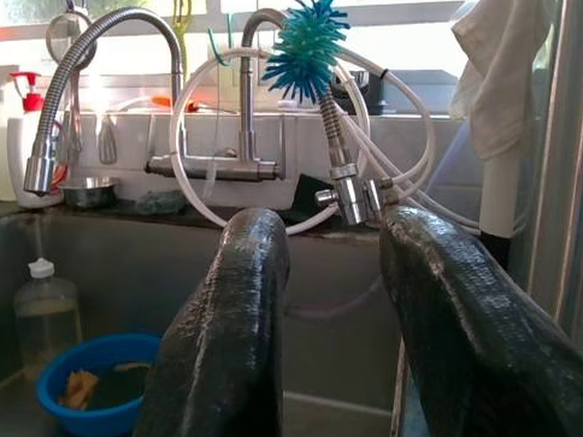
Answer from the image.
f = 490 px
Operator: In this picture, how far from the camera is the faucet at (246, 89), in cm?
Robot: 57.7 cm.
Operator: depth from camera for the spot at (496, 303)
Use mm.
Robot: The spot at (496, 303) sits about 65 mm away.
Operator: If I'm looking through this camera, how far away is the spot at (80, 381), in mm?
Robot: Around 626 mm.
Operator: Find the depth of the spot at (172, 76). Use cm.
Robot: Its depth is about 60.4 cm.
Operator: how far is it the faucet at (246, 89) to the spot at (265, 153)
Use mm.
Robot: My estimate is 82 mm.
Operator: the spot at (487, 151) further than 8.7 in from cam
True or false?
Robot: True
